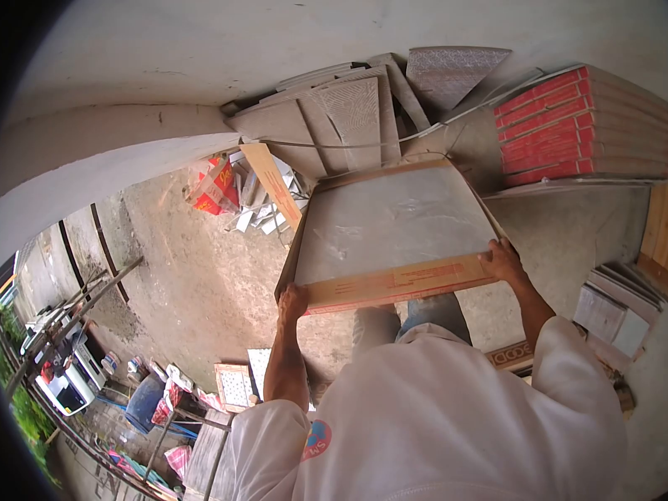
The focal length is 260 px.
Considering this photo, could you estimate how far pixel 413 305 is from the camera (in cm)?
60.1

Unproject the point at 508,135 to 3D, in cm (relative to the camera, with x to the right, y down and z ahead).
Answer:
(70.1, -48.8, 80.2)

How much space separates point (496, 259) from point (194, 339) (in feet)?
7.847

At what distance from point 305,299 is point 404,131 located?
78.7 cm

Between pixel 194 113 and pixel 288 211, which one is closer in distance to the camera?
pixel 194 113

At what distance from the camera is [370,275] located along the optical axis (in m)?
0.675

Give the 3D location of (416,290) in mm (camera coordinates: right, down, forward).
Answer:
(202, 99, 609)

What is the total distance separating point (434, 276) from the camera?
0.607 m

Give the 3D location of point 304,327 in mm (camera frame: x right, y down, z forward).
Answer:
(-200, 490, 1602)

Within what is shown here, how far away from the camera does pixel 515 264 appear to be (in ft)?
1.534

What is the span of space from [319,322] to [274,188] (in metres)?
0.937

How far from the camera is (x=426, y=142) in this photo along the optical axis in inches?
38.77

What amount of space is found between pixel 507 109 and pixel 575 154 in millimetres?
414

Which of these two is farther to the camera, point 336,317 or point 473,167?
point 336,317

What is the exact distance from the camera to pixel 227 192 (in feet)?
3.705

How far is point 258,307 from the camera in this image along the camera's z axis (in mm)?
1569

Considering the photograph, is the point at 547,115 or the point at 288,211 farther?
the point at 288,211

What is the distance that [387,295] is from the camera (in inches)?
24.83

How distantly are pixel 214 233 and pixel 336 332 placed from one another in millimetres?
956

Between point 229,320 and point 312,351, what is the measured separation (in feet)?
2.105

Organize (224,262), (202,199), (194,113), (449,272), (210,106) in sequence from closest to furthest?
1. (194,113)
2. (210,106)
3. (449,272)
4. (202,199)
5. (224,262)

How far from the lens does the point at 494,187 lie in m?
0.997

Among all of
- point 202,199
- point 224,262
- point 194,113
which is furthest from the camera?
point 224,262
